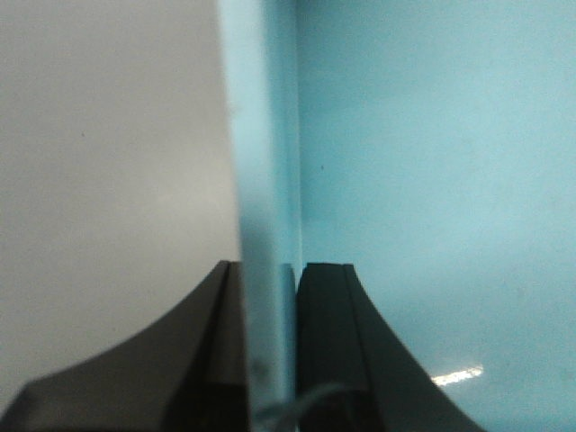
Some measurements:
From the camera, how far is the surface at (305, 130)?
approx. 18.7 cm

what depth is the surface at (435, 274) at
approx. 19.4 cm

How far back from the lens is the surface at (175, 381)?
approx. 6.3 cm

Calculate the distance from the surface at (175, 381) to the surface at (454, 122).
approx. 15.6 cm

